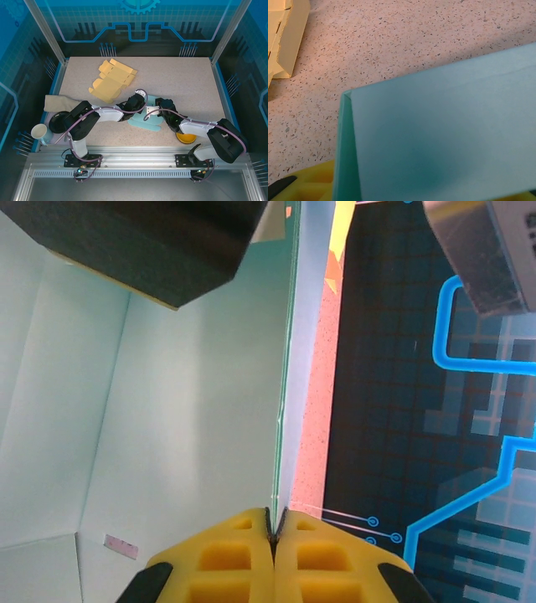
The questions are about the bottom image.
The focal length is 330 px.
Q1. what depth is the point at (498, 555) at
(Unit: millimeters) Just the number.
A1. 474

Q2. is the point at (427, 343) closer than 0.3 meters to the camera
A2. No

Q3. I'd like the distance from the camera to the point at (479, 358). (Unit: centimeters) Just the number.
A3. 45.7

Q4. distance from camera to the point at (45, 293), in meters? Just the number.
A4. 0.142

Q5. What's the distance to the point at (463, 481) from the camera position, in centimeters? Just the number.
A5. 48.3

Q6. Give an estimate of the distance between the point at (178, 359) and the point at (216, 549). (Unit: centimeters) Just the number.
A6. 11.2

